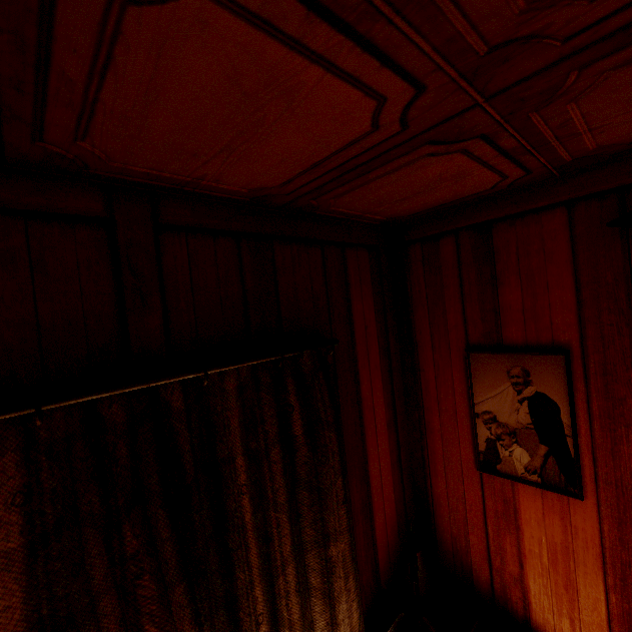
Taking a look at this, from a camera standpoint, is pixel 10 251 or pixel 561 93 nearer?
pixel 561 93

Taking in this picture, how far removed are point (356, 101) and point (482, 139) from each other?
47 centimetres

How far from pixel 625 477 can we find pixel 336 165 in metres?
1.61

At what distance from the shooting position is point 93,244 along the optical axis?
925 millimetres

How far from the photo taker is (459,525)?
1770mm

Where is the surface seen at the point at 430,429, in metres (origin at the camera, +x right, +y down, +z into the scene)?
(0.66, 0.65, 1.85)

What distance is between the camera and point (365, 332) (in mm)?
1740

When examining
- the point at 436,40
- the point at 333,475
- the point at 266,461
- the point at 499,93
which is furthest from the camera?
the point at 333,475

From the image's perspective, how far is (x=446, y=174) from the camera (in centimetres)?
118

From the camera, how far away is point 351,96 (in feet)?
2.24

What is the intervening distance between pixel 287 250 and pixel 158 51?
91cm

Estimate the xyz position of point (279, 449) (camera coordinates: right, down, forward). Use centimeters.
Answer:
(-13, 49, 117)

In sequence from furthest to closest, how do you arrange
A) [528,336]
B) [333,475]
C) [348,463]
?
1. [348,463]
2. [528,336]
3. [333,475]

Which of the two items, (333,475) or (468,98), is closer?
(468,98)

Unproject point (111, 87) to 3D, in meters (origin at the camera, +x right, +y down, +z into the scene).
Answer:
(-0.37, -0.42, 0.58)

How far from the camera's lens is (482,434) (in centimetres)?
163

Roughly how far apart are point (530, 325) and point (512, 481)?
2.48 ft

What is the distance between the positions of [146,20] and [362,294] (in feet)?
4.61

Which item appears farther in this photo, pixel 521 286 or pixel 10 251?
pixel 521 286

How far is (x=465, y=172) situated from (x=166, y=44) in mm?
1035

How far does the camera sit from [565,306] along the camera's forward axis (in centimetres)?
134

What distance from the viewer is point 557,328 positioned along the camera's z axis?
1.37 m

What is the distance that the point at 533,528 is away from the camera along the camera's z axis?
151 centimetres
